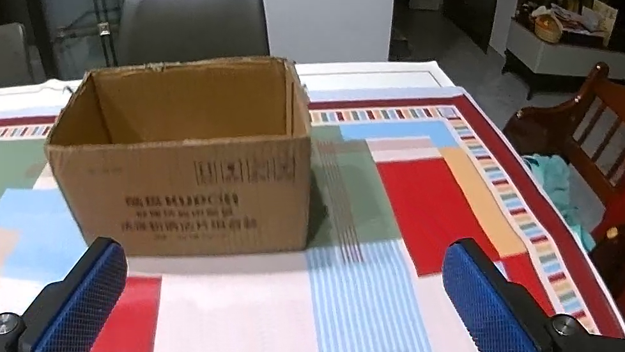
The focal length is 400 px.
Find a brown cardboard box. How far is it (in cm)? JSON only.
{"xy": [167, 157], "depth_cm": 29.9}
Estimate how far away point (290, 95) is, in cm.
40.5
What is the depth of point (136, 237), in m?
0.353
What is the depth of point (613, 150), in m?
1.551
